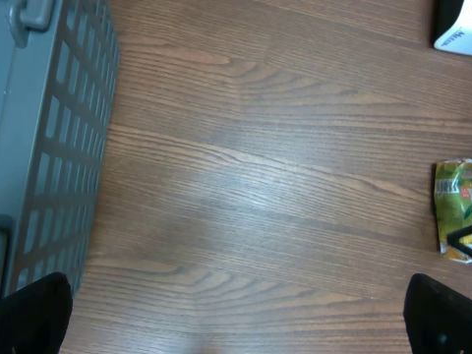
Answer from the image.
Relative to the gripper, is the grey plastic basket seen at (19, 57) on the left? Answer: Yes.
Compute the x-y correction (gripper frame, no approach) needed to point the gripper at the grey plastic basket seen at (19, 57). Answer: Move the gripper 11.7 cm left and 5.5 cm up.
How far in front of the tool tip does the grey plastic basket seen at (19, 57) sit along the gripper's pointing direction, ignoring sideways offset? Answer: Around 11.3 cm forward.
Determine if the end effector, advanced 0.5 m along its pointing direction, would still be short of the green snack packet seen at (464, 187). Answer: No.
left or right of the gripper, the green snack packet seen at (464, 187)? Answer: My answer: right.
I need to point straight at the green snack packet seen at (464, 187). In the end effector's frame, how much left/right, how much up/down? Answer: The in-plane displacement from the gripper axis to the green snack packet seen at (464, 187) amounts to 30.6 cm right and 12.4 cm down.
